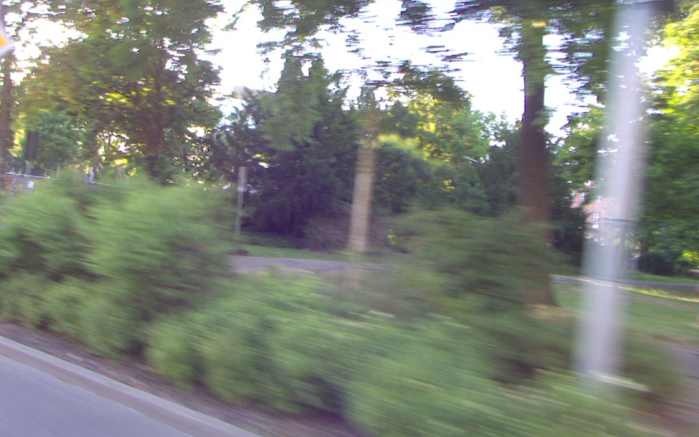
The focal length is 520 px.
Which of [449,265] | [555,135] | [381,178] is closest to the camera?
[449,265]

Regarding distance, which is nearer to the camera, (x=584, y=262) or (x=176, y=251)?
(x=176, y=251)

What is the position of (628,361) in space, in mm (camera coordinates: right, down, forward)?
(2552, 1273, 5112)

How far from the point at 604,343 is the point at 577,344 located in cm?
186

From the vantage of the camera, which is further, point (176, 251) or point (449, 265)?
point (449, 265)

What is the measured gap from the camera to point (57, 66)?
901cm

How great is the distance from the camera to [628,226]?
4.16m

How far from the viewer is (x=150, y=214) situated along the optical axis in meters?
4.47

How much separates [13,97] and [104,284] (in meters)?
8.47

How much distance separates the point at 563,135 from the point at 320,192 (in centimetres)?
1307

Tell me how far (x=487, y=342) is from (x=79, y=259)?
4413 millimetres

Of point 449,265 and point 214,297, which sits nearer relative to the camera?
point 214,297

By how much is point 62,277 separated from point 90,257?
77 cm

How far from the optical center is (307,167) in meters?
21.6

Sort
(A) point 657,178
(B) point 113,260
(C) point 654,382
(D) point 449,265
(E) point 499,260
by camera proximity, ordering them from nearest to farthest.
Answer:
(B) point 113,260 < (C) point 654,382 < (E) point 499,260 < (D) point 449,265 < (A) point 657,178

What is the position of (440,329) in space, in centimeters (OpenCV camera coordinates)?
(78, 93, 467)

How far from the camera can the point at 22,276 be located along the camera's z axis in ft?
17.5

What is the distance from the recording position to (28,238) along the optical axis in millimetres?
5516

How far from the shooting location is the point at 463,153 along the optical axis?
132 ft

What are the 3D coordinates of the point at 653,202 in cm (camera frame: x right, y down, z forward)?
(1138, -54, 2114)

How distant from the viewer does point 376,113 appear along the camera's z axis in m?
6.72

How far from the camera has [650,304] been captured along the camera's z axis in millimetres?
20541

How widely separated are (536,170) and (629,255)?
8542 millimetres
